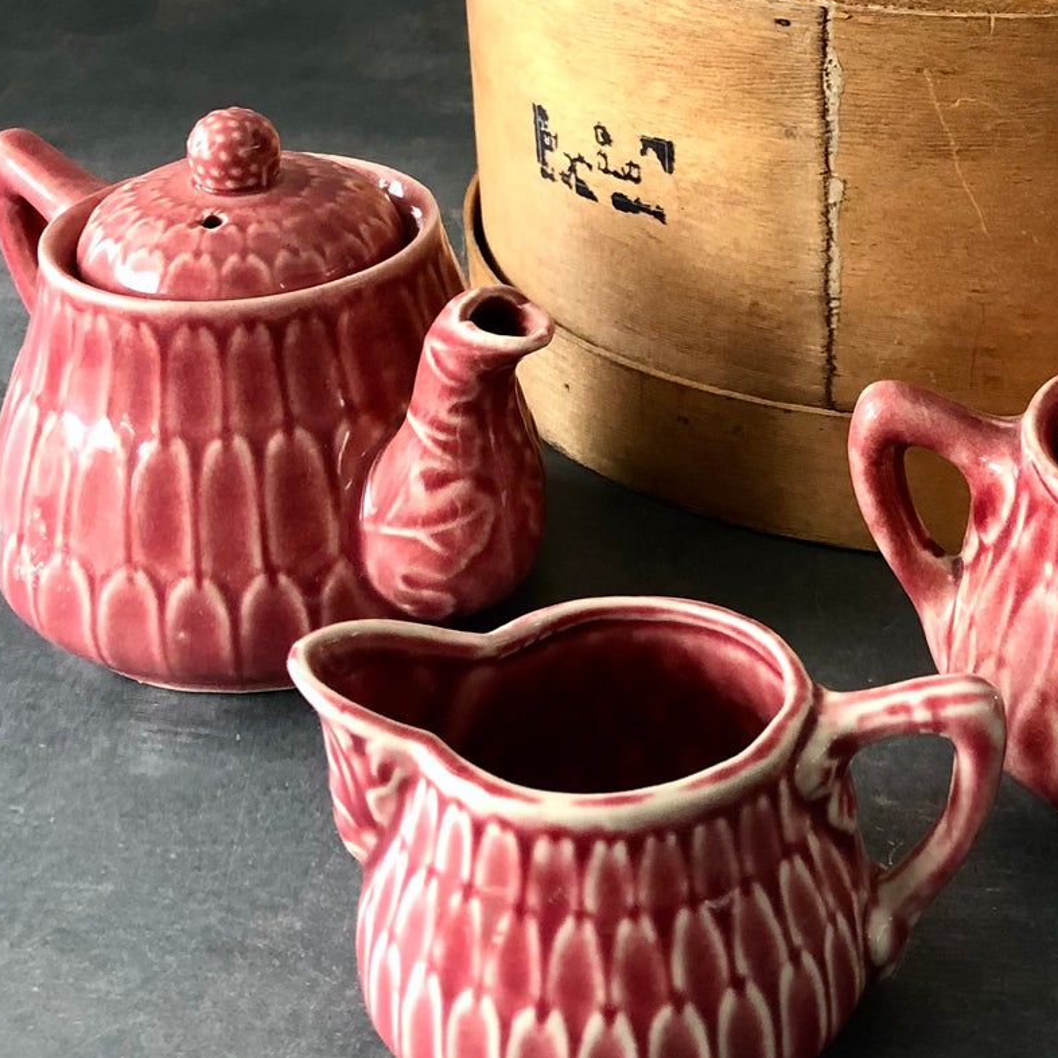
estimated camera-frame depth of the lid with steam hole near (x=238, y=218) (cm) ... 83.4
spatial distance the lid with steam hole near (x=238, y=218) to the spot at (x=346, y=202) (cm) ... 2.9
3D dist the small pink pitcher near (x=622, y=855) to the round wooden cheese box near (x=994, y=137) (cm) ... 24.8
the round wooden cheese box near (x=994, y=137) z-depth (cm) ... 87.5
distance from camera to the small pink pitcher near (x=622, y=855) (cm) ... 69.1
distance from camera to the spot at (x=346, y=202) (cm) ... 85.2
